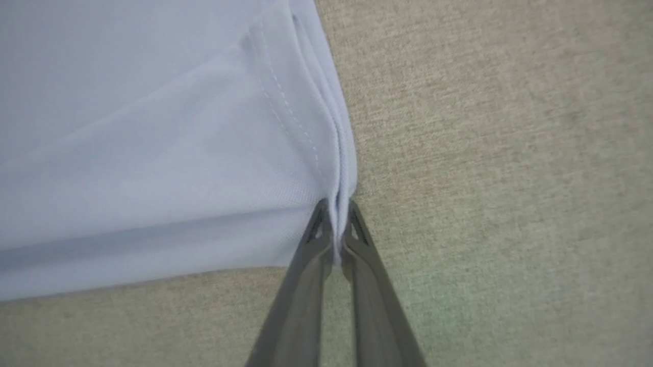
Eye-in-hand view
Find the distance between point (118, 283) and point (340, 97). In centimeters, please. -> roughly 12.9 centimeters
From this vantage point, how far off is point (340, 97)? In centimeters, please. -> Somewhere near 9.8 centimeters.
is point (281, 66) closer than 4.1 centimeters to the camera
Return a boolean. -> False
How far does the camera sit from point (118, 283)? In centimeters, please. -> 11.2 centimeters or so.
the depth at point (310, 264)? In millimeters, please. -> Roughly 71 millimeters.
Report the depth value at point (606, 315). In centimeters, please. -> 9.1 centimeters from the camera.
